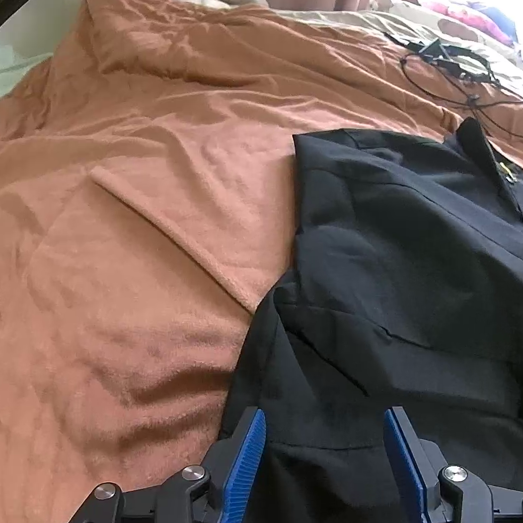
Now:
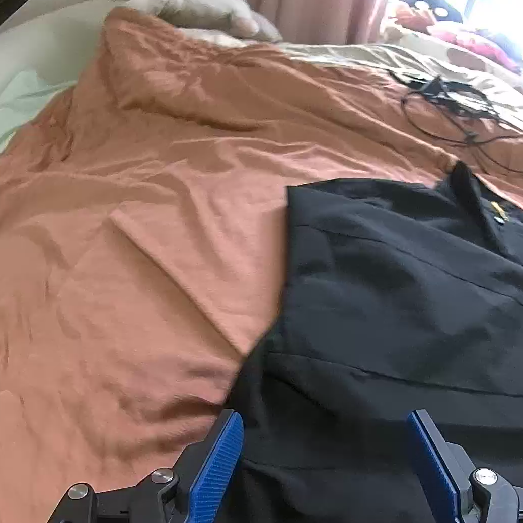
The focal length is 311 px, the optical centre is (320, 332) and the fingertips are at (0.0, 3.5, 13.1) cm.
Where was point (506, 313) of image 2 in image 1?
[519, 275]
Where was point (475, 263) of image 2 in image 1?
[490, 221]
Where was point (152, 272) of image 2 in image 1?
[139, 226]
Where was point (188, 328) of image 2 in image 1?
[184, 287]
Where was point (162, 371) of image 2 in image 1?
[155, 339]
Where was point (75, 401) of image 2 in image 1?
[49, 385]
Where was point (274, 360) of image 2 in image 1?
[289, 313]
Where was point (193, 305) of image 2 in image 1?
[190, 259]
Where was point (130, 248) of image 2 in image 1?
[113, 204]
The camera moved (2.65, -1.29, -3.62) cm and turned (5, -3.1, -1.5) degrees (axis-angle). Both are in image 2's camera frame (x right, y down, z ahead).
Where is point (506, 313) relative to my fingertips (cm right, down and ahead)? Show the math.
Match in image 1: (519, 275)
Lens distortion: too large to triangulate
Depth by eye: about 27.5 cm
Right of the camera: about 18.9 cm
Down from the camera: about -1.9 cm
Offset = (right, down, depth) - fingertips = (18.9, -1.9, 27.5) - (0.0, 3.5, 13.1) = (18.9, -5.4, 14.4) cm
Would the fingertips close on that exact spot? no
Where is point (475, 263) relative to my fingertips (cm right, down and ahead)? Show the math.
Match in image 1: (490, 221)
Lens distortion: too large to triangulate
Depth by eye: about 30.4 cm
Right of the camera: about 17.1 cm
Down from the camera: about -7.5 cm
Offset = (right, down, depth) - fingertips = (17.1, -7.5, 30.4) - (0.0, 3.5, 13.1) = (17.1, -11.0, 17.3) cm
Would the fingertips close on that exact spot? no
